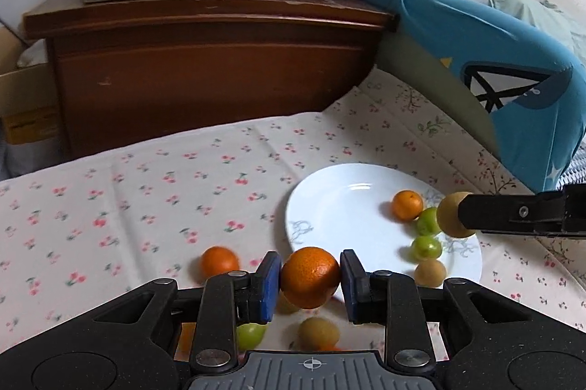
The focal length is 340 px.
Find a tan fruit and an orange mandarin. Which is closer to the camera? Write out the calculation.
Tan fruit: at (429, 272), depth: about 27.8 cm
Orange mandarin: at (310, 276), depth: about 13.3 cm
Depths: 13.3 < 27.8
Closer: orange mandarin
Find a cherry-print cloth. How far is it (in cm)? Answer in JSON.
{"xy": [129, 195], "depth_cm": 30.3}
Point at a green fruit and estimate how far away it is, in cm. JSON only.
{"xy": [250, 334], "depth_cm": 21.3}
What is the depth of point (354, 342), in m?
0.239
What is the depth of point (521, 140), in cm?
32.2
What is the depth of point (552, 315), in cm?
27.9
